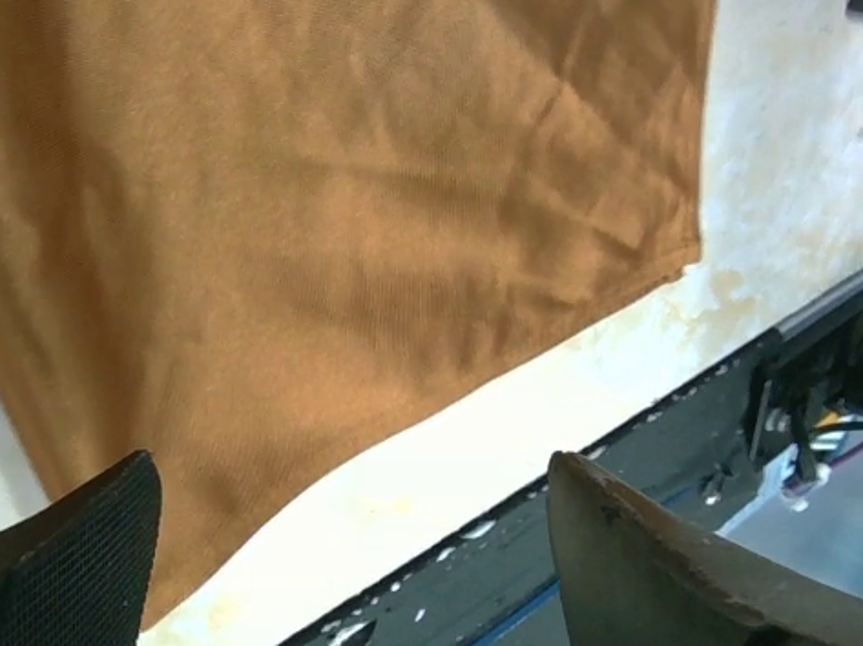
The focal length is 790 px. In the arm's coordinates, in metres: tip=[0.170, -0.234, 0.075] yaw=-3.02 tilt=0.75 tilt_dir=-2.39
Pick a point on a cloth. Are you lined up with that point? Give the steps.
Cloth: at (294, 161)
Where the gripper would land, going straight down: (201, 360)
Offset right in the image ≈ 0.028 m
Offset up in the image ≈ 0.045 m
Image right, in the arm's axes = (cos(yaw), sin(yaw)) = (cos(-3.02), sin(-3.02)) = (-0.993, -0.121)
Image up, in the arm's axes = (-sin(yaw), cos(yaw)) = (0.121, -0.993)
Move = offset right · image right + offset up · image up = 0.028 · (-0.993, -0.121) + 0.045 · (0.121, -0.993) = (-0.022, -0.048) m
Goal = tip + move = (0.170, -0.234) + (-0.022, -0.048) = (0.148, -0.282) m
Length of the move = √((-0.022)² + (-0.048)²) = 0.053 m
Lined up (within 0.02 m)? 0.053 ≥ 0.02, so no
